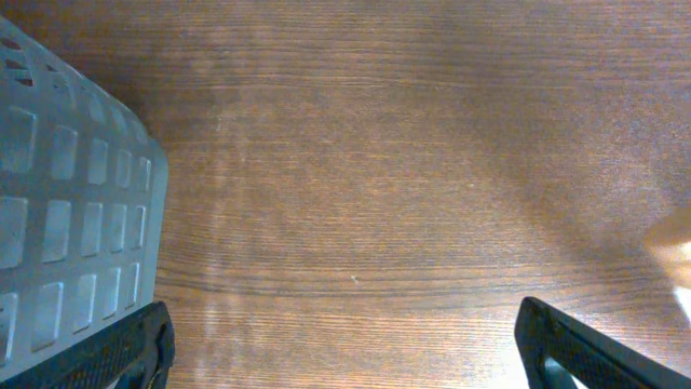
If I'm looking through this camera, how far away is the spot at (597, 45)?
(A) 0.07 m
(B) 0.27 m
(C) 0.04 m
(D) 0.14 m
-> B
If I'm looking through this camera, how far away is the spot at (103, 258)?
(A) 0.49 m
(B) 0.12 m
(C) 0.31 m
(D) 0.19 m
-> D
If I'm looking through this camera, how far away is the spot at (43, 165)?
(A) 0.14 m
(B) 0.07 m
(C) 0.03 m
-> A
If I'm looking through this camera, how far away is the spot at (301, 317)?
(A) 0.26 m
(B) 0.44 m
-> A
